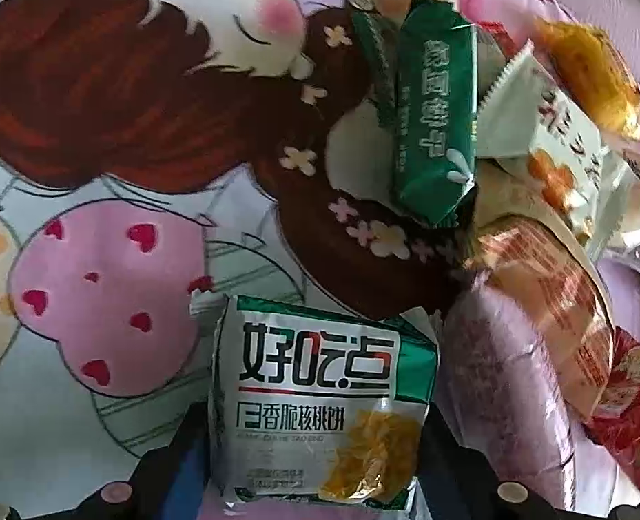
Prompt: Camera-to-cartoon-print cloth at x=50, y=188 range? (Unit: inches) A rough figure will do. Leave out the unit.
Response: 4

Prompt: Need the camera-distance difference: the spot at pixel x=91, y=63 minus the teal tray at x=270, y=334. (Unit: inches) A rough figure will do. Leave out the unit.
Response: Not in view

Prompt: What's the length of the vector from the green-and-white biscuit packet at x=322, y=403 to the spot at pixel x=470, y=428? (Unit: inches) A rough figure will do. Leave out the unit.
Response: 2

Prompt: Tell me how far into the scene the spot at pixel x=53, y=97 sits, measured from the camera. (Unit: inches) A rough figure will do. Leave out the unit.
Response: 5

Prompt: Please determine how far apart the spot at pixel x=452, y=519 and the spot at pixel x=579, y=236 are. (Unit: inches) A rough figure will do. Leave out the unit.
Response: 6

